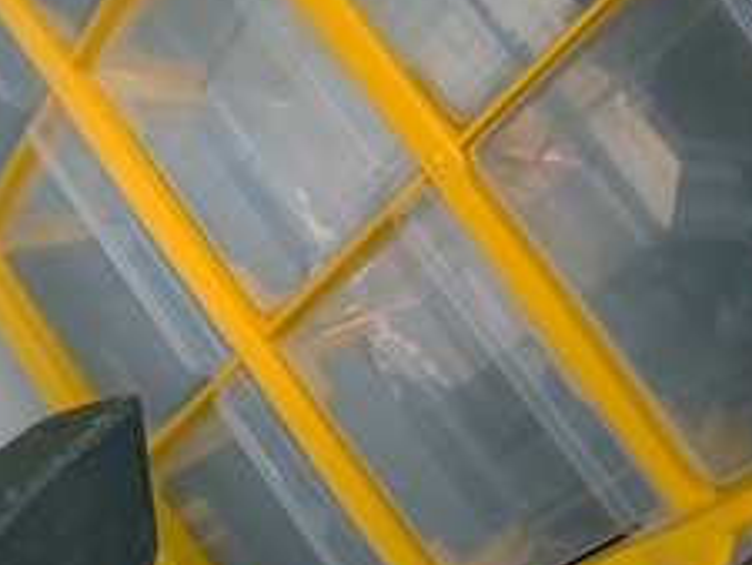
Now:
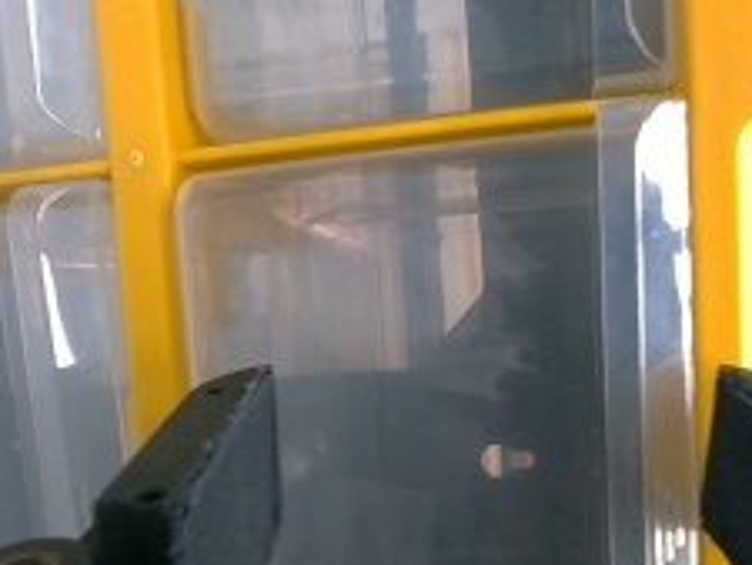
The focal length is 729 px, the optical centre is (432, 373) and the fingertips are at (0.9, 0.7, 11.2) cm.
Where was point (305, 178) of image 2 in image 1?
[509, 123]
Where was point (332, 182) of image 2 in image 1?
[523, 118]
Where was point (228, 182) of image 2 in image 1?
[489, 137]
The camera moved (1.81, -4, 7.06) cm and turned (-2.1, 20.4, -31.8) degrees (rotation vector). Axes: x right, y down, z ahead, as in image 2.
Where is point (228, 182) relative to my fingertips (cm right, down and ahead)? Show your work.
Same point in image 1: (489, 137)
Lens distortion: small
Without the rotation = (489, 137) rotated by (2.1, -20.4, 31.8) degrees = (365, 103)
Disparity in x = 365 - 228 = 137 px
Pixels from centre = 365 - 432 = -67 px
Depth = (focal length * move right - pixels from centre * move ahead) / disparity = (729 * 1.81 - (-67) * 7.06) / 137 = (1319.49 - (-473.02)) / 137 = 1792.51 / 137 = 13.1 cm
Right of the camera = (x - centre x) * depth / focal length = (228 - 432) * 13.1 / 729 = -3.7 cm
Down from the camera = (y - centre y) * depth / focal length = (182 - 373) * 13.1 / 729 = -3.4 cm
Offset = (right, down, depth) - fingertips = (-3.7, -3.4, 13.1) - (0.9, 0.7, 11.2) = (-4.6, -4.1, 1.9) cm
Would the fingertips close on that exact spot? no
